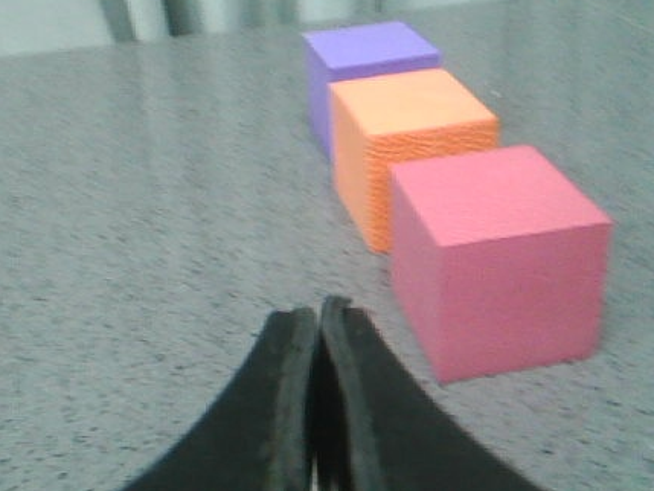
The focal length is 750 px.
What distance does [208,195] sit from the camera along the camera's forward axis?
393mm

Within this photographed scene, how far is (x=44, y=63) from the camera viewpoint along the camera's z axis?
578 millimetres

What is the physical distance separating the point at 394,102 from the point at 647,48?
29.3 cm

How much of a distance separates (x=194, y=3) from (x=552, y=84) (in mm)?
314

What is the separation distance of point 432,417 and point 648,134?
1.277 feet

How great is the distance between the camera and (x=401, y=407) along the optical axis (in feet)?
0.280

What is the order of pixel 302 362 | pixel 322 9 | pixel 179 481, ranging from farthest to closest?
pixel 322 9 → pixel 302 362 → pixel 179 481

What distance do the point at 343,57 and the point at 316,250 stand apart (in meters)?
0.112

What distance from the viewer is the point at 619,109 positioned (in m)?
0.455

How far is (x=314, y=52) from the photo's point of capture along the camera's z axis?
0.406 metres

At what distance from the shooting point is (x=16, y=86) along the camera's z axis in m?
0.540

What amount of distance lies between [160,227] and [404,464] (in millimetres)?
309

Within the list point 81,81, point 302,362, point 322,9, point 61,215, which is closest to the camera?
point 302,362

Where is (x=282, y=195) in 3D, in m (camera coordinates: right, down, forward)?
(-0.023, -0.026, 0.390)

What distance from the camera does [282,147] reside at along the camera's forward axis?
43.7 cm

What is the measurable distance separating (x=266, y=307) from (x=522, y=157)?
119 mm

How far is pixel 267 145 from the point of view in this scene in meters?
0.440

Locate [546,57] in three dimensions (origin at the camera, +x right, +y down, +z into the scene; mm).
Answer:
(158, -135, 533)

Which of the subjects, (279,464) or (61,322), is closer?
(279,464)

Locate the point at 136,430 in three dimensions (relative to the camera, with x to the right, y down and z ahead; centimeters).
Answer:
(-6.5, 6.3, 26.0)

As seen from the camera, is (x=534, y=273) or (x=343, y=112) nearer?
(x=534, y=273)

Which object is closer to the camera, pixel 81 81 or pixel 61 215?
pixel 61 215

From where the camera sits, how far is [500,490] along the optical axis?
0.069 meters
